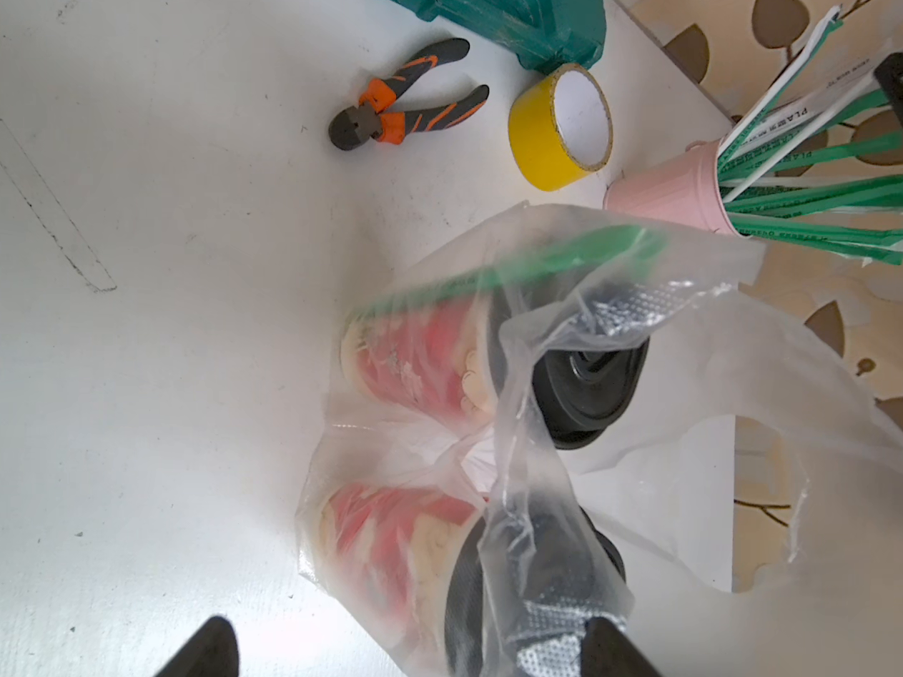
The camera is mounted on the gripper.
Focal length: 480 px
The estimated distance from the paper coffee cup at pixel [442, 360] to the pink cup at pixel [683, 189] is 14 inches.
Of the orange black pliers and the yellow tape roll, the orange black pliers is less tall.
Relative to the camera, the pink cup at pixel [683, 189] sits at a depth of 18 inches.
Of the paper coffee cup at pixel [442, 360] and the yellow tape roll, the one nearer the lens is the paper coffee cup.
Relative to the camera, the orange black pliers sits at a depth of 13 inches.
